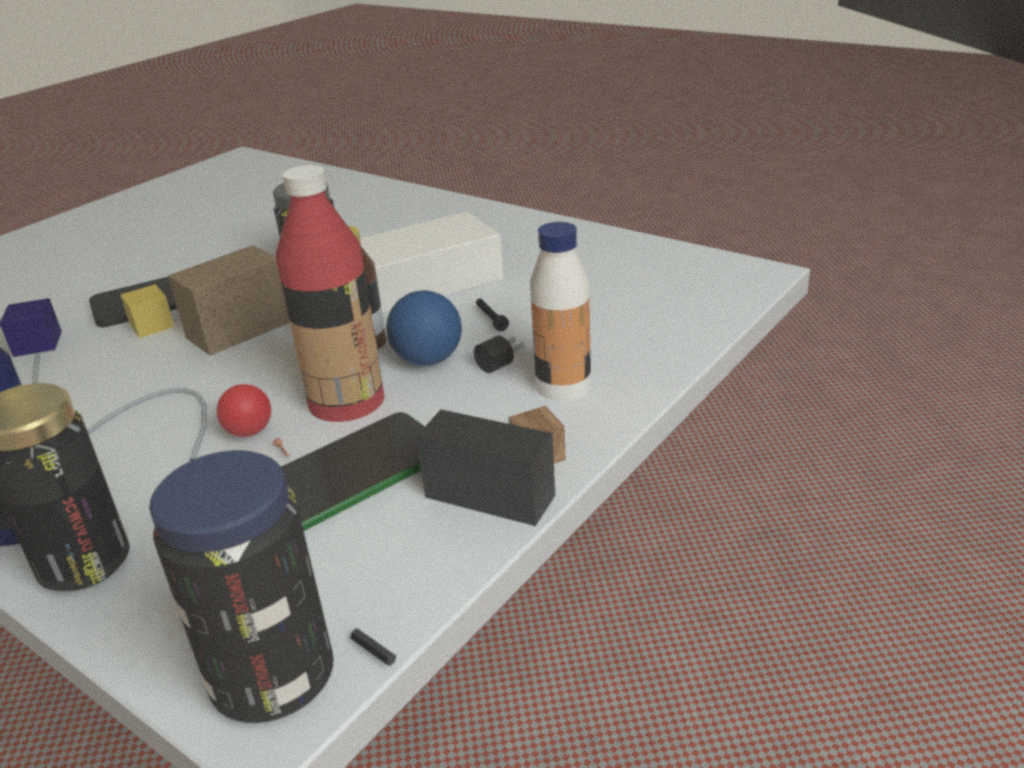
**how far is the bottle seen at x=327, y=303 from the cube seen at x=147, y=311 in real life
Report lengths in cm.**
29.1

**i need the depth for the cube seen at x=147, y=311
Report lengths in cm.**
89.9

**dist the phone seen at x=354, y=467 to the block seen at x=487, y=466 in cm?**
12.1

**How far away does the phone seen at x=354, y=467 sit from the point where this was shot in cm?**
69.2

